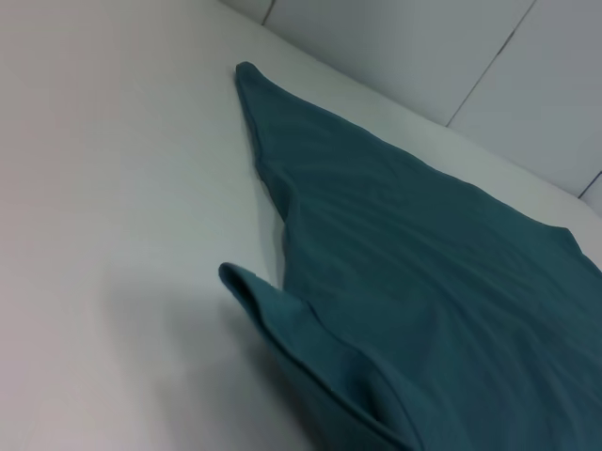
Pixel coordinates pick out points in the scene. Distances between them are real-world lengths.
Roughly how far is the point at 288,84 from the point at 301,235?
1.328ft

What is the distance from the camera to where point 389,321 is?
0.35 m

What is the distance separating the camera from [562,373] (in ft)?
1.41

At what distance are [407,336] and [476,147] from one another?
2.688 ft

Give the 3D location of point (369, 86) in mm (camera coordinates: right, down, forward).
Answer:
(134, -257, 1033)

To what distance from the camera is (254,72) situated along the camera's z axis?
64.0 cm

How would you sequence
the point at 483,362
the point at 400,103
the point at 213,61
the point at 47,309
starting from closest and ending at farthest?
1. the point at 47,309
2. the point at 483,362
3. the point at 213,61
4. the point at 400,103

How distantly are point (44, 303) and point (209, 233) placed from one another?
0.394 ft

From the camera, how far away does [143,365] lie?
0.23 meters

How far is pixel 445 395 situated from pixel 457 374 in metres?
0.03

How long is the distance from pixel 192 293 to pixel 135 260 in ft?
0.10

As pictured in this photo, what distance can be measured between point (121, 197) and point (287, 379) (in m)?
0.14

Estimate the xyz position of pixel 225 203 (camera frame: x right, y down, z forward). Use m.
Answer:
(-0.045, -0.017, 0.374)

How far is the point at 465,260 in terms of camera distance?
527 millimetres

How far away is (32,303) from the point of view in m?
0.22

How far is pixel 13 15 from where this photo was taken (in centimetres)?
44.5

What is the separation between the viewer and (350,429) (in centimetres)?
24.1

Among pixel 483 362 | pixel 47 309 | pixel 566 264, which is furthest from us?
pixel 566 264

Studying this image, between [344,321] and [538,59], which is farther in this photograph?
[538,59]

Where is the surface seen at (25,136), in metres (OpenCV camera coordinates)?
(-0.146, -0.051, 0.315)

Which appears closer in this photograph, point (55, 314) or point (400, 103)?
point (55, 314)

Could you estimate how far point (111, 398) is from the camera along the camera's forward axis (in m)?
0.21

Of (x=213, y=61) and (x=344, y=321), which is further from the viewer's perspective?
(x=213, y=61)
